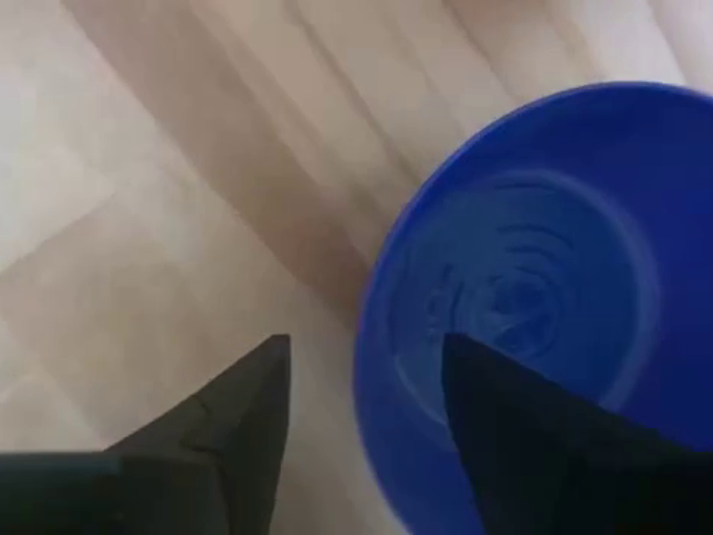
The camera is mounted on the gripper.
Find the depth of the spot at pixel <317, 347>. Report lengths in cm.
Around 14.5 centimetres.
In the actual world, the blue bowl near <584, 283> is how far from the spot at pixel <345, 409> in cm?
That's roughly 8.3 centimetres.
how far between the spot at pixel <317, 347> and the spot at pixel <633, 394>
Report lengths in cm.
It comes to 9.8 centimetres.
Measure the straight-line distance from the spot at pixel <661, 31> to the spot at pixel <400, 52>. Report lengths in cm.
Somewhere around 8.3 centimetres.
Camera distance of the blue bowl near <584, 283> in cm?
Looks like 15.3 centimetres.
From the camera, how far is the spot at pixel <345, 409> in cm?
Roughly 14.9 centimetres from the viewpoint.
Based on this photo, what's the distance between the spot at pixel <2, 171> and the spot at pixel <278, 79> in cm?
7.9 centimetres
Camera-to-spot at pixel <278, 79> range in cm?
Estimated at 13.5 centimetres.
